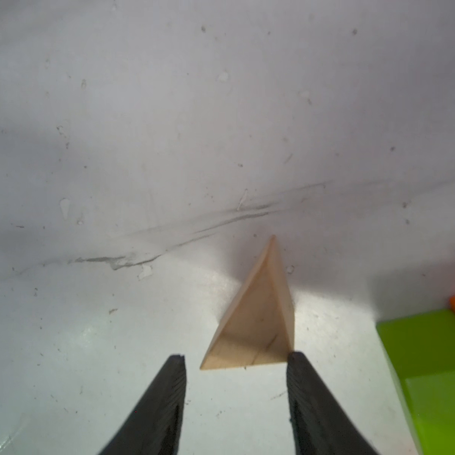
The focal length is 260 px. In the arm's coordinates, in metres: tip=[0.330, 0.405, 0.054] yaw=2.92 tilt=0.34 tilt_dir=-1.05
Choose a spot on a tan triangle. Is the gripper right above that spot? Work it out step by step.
Tan triangle: pixel (258, 315)
Where the gripper would land: (238, 355)
Error right in the picture ≈ 0.007 m
Error up in the picture ≈ 0.018 m
Picture right, in the arm's axes = (cos(yaw), sin(yaw)) = (cos(2.92), sin(2.92)) = (-0.976, 0.220)
Picture up, in the arm's axes = (-sin(yaw), cos(yaw)) = (-0.220, -0.976)
Move = error right × picture right + error up × picture up = 0.007 × (-0.976, 0.220) + 0.018 × (-0.220, -0.976) = (-0.011, -0.016) m
Goal = tip + move = (0.330, 0.405) + (-0.011, -0.016) = (0.319, 0.389) m
Distance to move = √((-0.011)² + (-0.016)²) = 0.019 m
Lined up (within 0.02 m)? 0.019 < 0.02, so yes
